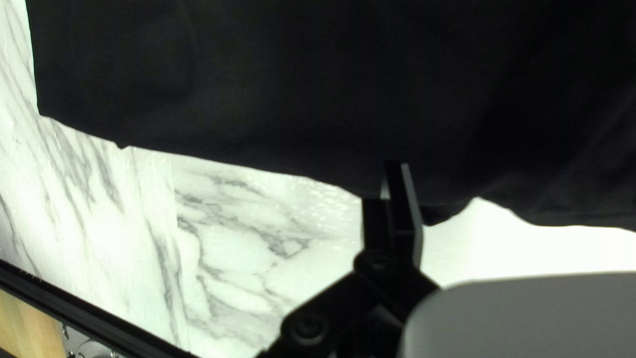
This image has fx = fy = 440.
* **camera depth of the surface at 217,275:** 301 mm
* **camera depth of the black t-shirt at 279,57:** 200 mm
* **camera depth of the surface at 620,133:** 148 mm
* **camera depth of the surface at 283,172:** 220 mm
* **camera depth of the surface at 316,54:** 192 mm
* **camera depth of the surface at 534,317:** 68 mm
